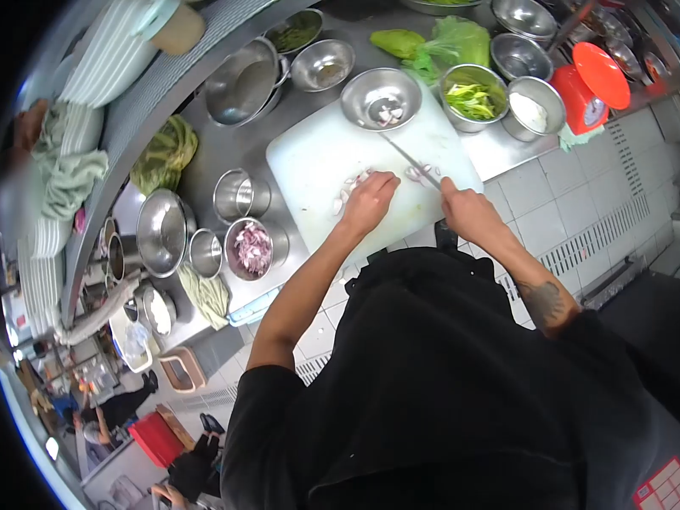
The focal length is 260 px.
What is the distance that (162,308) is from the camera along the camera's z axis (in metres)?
0.705

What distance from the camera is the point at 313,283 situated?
0.419 metres

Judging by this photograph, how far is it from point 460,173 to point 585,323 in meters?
0.373

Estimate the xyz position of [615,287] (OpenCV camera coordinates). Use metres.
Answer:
(1.581, 0.184, 0.880)

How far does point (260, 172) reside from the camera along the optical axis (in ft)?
2.034

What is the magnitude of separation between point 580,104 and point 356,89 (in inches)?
22.76

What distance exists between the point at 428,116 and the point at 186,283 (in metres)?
0.775

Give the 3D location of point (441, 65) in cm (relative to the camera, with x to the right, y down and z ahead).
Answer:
(20.9, -44.1, 45.3)

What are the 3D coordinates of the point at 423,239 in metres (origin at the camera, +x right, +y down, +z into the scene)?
(0.431, -0.085, 1.327)

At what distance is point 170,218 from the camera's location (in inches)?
26.27

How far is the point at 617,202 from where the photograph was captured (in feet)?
3.030

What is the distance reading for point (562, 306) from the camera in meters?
0.279

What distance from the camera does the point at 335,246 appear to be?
1.466 feet

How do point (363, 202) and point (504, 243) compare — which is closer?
point (504, 243)

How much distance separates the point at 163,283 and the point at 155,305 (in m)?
0.092

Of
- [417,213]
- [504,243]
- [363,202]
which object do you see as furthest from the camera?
[417,213]

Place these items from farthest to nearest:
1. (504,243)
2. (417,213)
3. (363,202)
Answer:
(417,213)
(363,202)
(504,243)

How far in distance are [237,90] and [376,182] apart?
49.2 centimetres

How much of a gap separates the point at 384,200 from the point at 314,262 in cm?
16.1

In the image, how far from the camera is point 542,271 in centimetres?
31.1

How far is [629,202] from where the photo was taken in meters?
0.893
